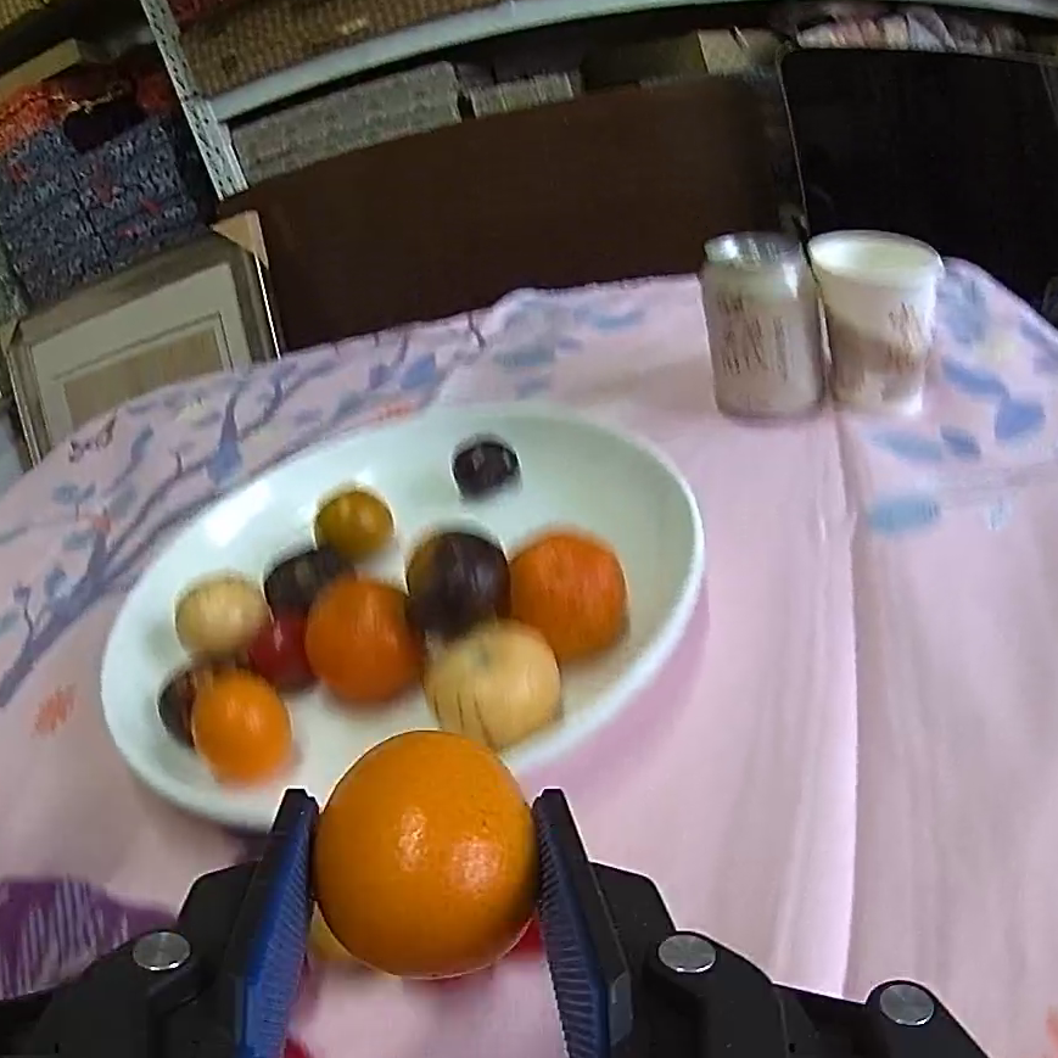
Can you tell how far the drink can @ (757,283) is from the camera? ~32.0 cm.
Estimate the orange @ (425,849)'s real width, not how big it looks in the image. ~3.3 cm.
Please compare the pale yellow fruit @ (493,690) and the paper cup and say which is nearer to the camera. The pale yellow fruit.
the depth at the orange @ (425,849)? ~10.2 cm.
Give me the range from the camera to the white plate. ~33.4 cm.
